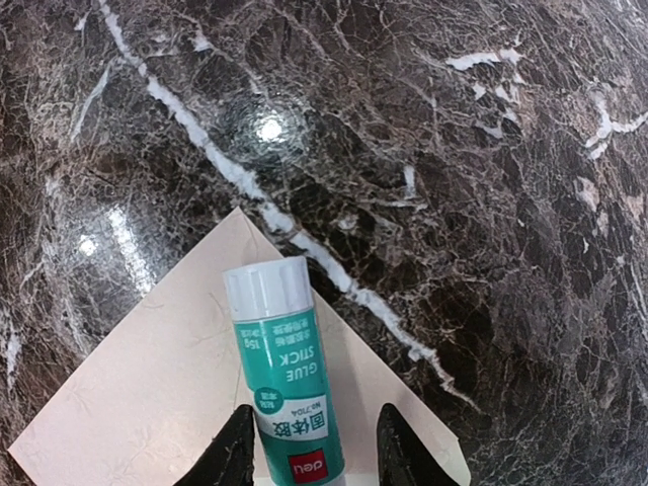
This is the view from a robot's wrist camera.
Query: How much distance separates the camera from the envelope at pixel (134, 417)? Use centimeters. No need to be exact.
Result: 10 cm
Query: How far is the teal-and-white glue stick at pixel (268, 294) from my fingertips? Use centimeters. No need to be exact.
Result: 4 cm
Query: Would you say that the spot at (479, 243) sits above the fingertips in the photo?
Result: Yes
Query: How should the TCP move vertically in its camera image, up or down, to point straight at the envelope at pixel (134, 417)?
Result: Down
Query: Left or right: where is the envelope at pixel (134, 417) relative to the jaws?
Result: Left
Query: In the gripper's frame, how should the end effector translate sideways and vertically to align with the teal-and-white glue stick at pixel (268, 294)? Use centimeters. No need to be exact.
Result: 1 cm left, 4 cm up
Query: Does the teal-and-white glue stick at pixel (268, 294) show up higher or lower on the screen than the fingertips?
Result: Higher
